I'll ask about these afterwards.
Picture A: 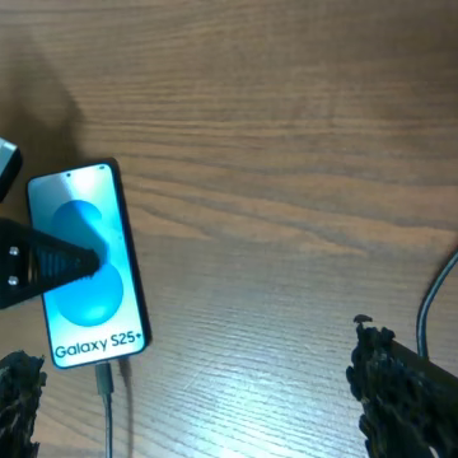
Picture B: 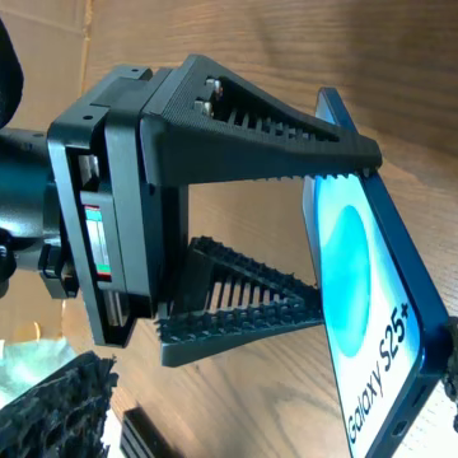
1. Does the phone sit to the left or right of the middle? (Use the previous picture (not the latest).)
Left.
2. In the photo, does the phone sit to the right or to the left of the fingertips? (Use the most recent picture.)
Right.
